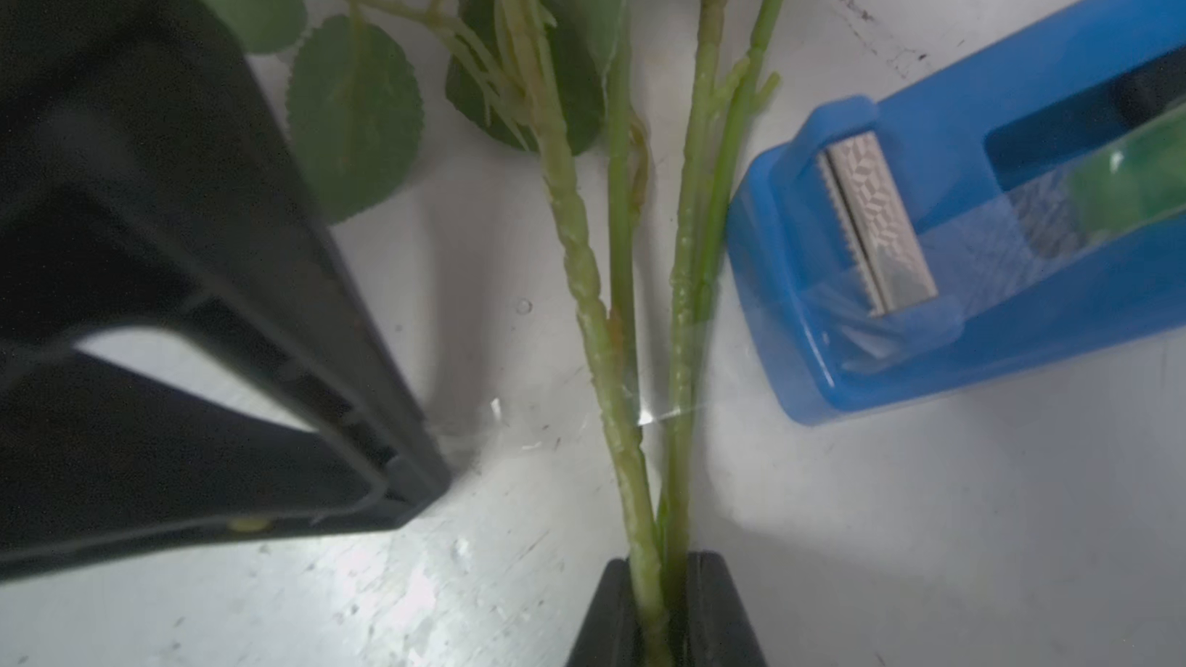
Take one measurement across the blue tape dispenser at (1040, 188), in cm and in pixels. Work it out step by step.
True span ≈ 4.9 cm
Endpoints: (998, 42), (1088, 352)
Span in pixels = √((1088 - 998)² + (352 - 42)²) = 323 px
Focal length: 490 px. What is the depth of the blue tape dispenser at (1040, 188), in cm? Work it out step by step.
Depth = focal length × true span / span in pixels = 490 × 4.9 / 323 = 7.4 cm
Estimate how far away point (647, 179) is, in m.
0.111
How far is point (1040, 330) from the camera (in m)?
0.074
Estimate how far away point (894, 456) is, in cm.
10.3
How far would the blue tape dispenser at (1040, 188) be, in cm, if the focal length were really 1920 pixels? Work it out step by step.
Depth = focal length × true span / span in pixels = 1920 × 4.9 / 323 = 29.1 cm
